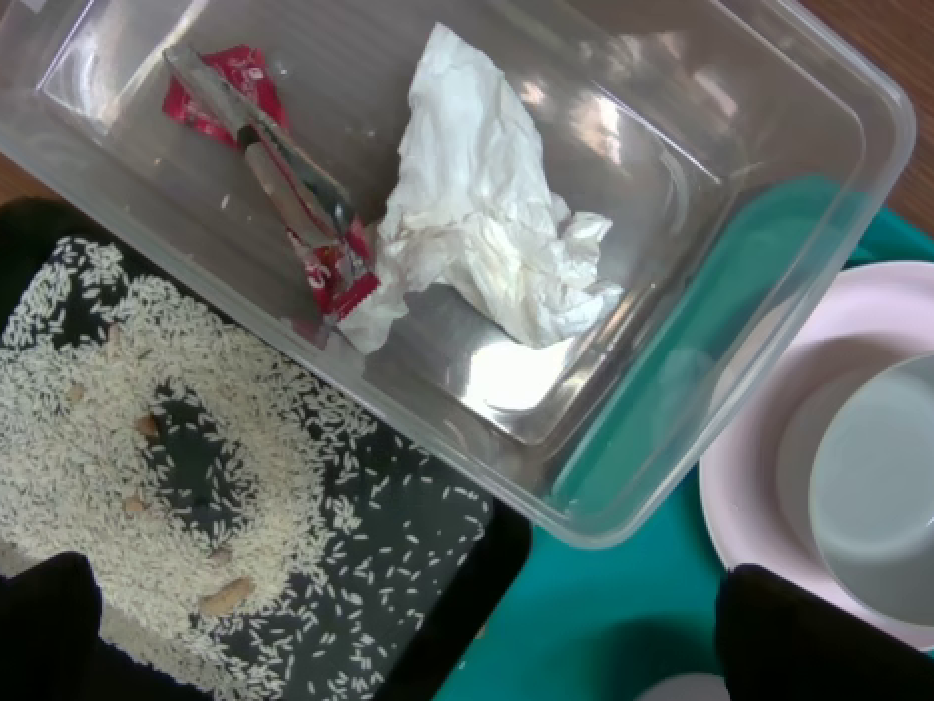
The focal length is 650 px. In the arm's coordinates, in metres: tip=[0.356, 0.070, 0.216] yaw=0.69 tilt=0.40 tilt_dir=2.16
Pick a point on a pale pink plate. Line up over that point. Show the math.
Pale pink plate: pixel (903, 310)
Spot straight below the gripper: (394, 442)
Gap right in the image ≈ 0.245 m
Gap up in the image ≈ 0.048 m
Image right, in the arm's axes = (cos(yaw), sin(yaw)) = (cos(0.69), sin(0.69)) = (0.771, 0.637)
Image up, in the arm's axes = (-sin(yaw), cos(yaw)) = (-0.637, 0.771)
Move = gap right * image right + gap up * image up = 0.245 * (0.771, 0.637) + 0.048 * (-0.637, 0.771) = (0.158, 0.193) m
Target = tip + move = (0.356, 0.070) + (0.158, 0.193) = (0.514, 0.263) m
Length of the move = sqrt(0.158^2 + 0.193^2) = 0.249 m
Lined up before the move (within 0.02 m)? 0.249 >= 0.02, so no
